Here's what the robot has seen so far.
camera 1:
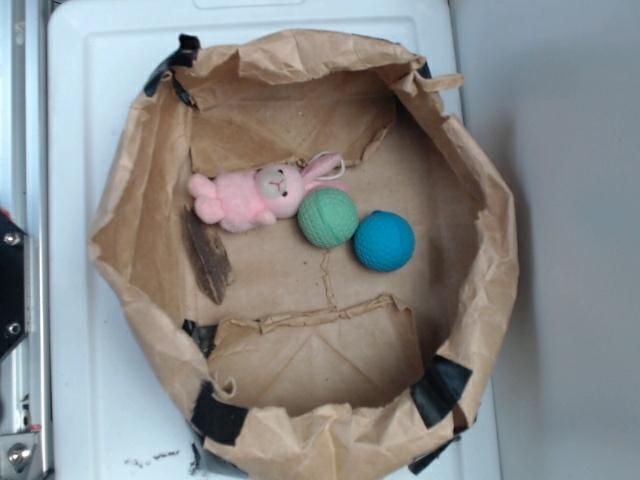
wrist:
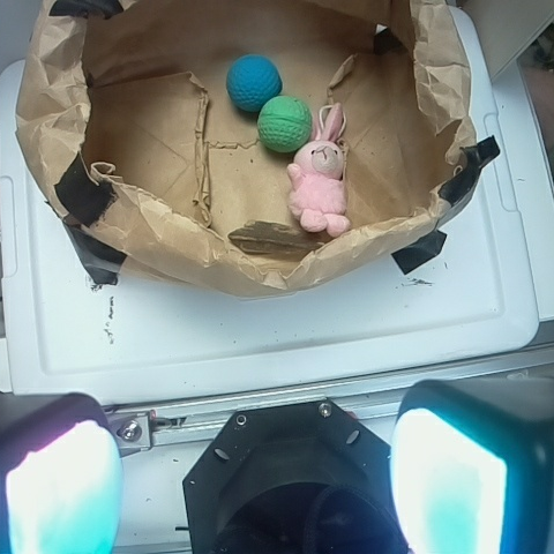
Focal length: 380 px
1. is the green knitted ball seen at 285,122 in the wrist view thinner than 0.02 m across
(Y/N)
N
